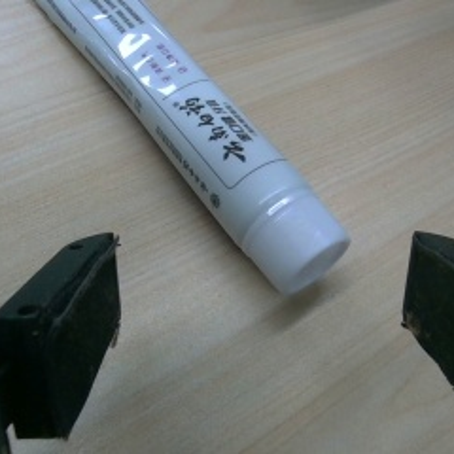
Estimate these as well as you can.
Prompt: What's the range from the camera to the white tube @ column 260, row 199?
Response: The white tube @ column 260, row 199 sits 12.2 centimetres from the camera.

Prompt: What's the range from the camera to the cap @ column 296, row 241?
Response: The cap @ column 296, row 241 sits 11.8 centimetres from the camera.

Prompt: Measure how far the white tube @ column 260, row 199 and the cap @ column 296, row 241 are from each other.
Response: Measured in 3D, the distance from the white tube @ column 260, row 199 to the cap @ column 296, row 241 is 1.6 centimetres.

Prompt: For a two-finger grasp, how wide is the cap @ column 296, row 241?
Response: The span of the cap @ column 296, row 241 from edge to edge is 2.7 centimetres.

